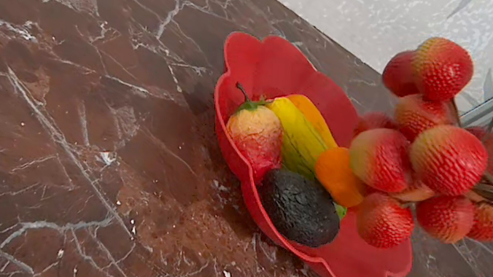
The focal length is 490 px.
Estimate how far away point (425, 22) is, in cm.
80.1
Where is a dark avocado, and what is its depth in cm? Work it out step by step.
Location: (301, 210)
Endpoints: (279, 169), (321, 245)
Size in the image = sqrt((321 - 279)**2 + (245 - 169)**2) = 87 px
True size ~ 6.9 cm
Distance from the camera = focal length * true size / size in the image = 490 * 6.9 / 87 = 38.9 cm
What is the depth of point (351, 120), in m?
0.55
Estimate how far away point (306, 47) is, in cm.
69.9
